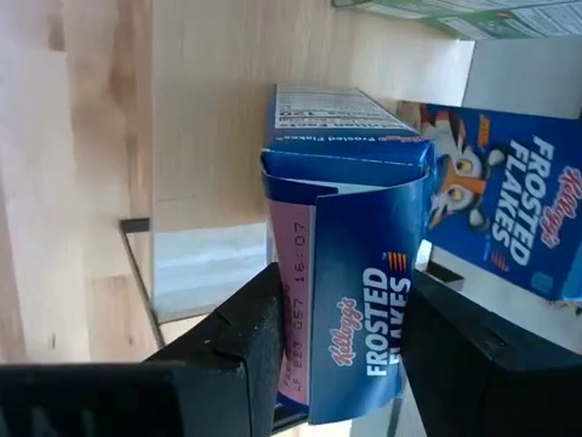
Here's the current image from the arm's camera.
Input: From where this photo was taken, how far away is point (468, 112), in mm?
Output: Approximately 191 mm
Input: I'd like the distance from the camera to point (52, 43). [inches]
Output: Approximately 10.5 in
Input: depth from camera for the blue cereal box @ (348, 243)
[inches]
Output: Approximately 3.2 in
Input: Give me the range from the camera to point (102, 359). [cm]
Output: Approximately 35.6 cm
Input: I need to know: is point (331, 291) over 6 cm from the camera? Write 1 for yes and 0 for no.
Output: 1
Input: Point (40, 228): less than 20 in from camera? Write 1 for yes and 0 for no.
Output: 1
